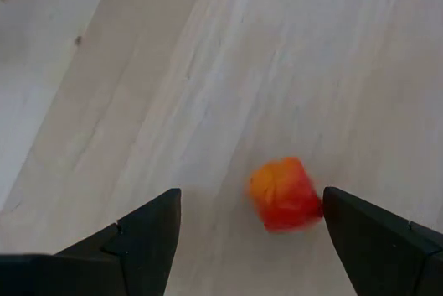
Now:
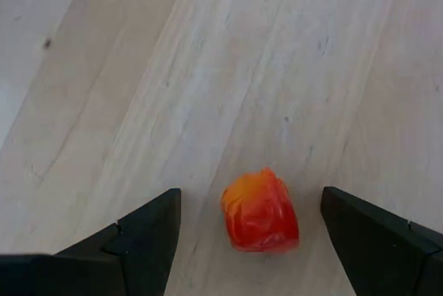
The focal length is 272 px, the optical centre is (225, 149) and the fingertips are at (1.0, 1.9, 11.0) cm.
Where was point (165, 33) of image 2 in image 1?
[186, 31]
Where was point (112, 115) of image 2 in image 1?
[137, 106]
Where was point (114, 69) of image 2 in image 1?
[139, 64]
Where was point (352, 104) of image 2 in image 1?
[356, 98]
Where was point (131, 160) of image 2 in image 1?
[154, 148]
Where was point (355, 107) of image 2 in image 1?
[358, 101]
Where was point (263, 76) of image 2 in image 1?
[275, 71]
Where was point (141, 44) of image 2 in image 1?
[163, 41]
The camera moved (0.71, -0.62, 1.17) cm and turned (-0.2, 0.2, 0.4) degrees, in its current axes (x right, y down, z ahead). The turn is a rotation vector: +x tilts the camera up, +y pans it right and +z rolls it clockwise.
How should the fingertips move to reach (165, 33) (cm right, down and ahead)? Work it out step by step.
Match in image 1: (186, 31)
Lens distortion: small
Without the rotation = (186, 31) rotated by (0.2, -0.2, -0.4) degrees = (184, 30)
Parallax in x = 184 - 165 = 19 px
Pixels from centre = 184 - 225 = -41 px
Depth = (focal length * move right - pixels from centre * move ahead) / parallax = (272 * 0.71 - (-41) * 1.17) / 19 = (193.12 - (-47.97)) / 19 = 241.09 / 19 = 12.7 cm
Right of the camera = (x - centre x) * depth / focal length = (165 - 225) * 12.7 / 272 = -2.8 cm
Down from the camera = (y - centre y) * depth / focal length = (33 - 149) * 12.7 / 272 = -5.4 cm
Offset = (right, down, depth) - fingertips = (-2.8, -5.4, 12.7) - (1.0, 1.9, 11.0) = (-3.8, -7.3, 1.7) cm
Would the fingertips close on that exact spot? no
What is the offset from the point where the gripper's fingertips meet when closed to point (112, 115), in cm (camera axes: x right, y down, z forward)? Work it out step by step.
Match in image 1: (137, 106)
Lens distortion: small
Without the rotation = (137, 106) rotated by (0.2, -0.2, -0.4) degrees = (136, 106)
Parallax in x = 136 - 112 = 24 px
Pixels from centre = 136 - 225 = -89 px
Depth = (focal length * move right - pixels from centre * move ahead) / parallax = (272 * 0.71 - (-89) * 1.17) / 24 = (193.12 - (-104.13)) / 24 = 297.25 / 24 = 12.4 cm
Right of the camera = (x - centre x) * depth / focal length = (112 - 225) * 12.4 / 272 = -5.2 cm
Down from the camera = (y - centre y) * depth / focal length = (115 - 149) * 12.4 / 272 = -1.6 cm
Offset = (right, down, depth) - fingertips = (-5.2, -1.6, 12.4) - (1.0, 1.9, 11.0) = (-6.2, -3.5, 1.4) cm
Would the fingertips close on that exact spot? no
